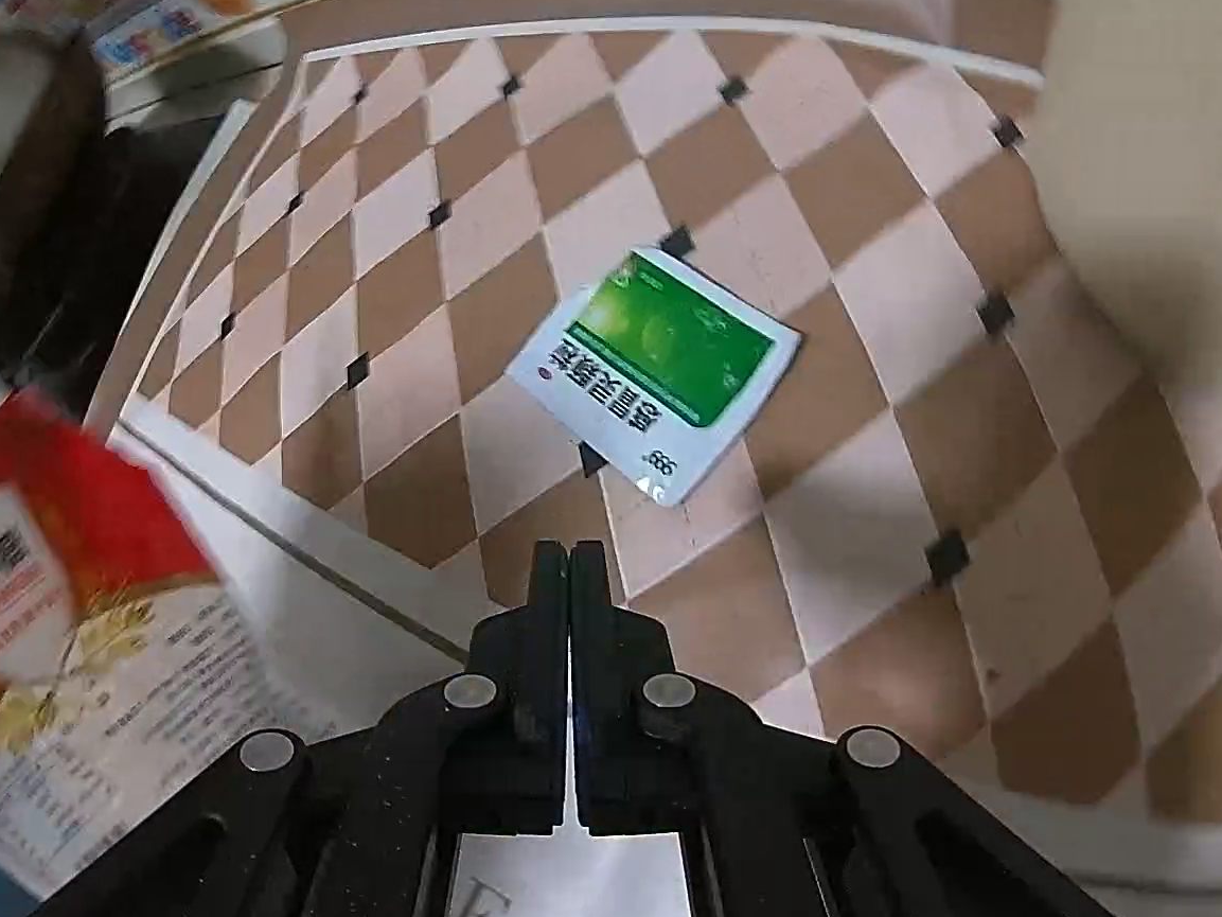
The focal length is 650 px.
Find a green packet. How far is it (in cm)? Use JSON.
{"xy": [651, 364], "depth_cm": 21.0}
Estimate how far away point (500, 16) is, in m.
0.303
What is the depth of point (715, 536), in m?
0.181
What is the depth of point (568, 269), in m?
0.236
